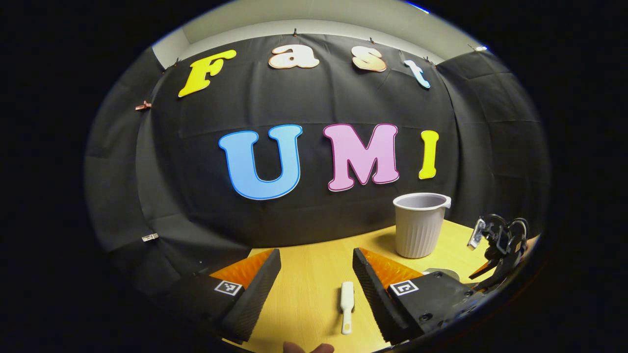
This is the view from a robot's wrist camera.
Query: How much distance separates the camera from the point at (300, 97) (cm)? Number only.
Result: 52.6
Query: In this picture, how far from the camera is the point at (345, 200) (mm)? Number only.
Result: 649
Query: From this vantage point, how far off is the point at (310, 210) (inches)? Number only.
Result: 25.1
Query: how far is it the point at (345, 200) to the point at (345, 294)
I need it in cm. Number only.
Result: 42.7
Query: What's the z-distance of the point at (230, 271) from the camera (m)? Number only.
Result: 0.095
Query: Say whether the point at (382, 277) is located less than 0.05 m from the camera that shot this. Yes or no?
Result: no
